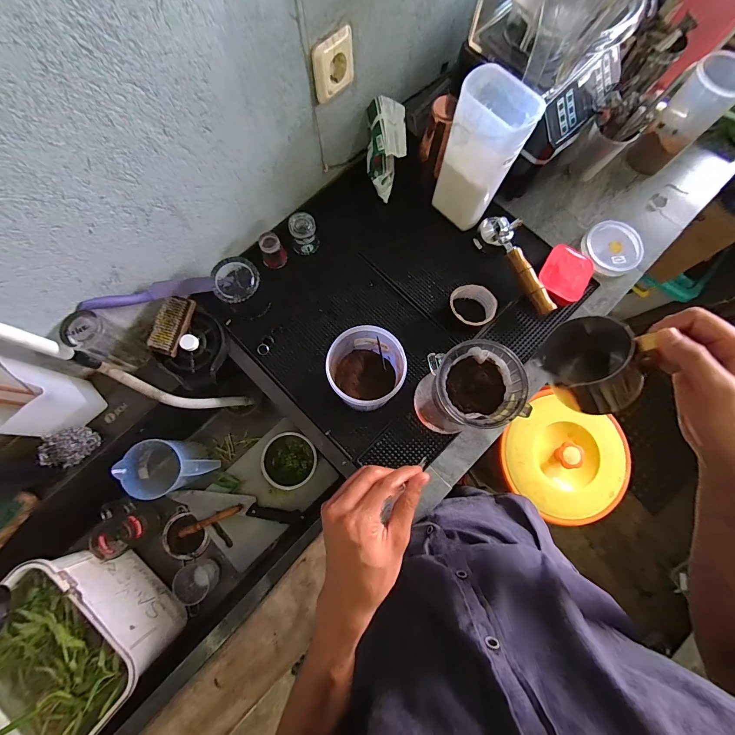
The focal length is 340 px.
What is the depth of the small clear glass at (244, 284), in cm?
62.2
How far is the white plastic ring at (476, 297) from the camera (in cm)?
64.4
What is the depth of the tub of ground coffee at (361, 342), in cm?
56.6
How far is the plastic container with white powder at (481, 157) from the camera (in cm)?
60.6
